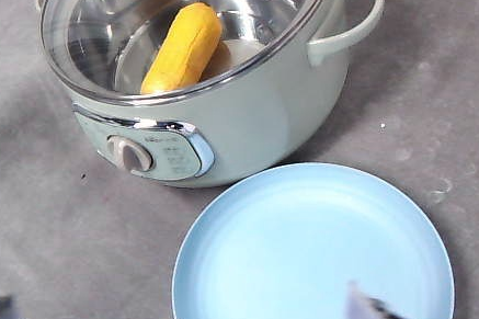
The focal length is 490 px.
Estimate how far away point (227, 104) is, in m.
0.344
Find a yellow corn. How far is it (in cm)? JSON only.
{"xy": [194, 32], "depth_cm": 42.8}
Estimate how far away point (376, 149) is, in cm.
42.1
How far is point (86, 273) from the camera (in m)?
0.452
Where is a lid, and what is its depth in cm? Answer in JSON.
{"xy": [106, 20], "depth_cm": 46.8}
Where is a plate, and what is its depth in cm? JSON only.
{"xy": [270, 259], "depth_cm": 39.9}
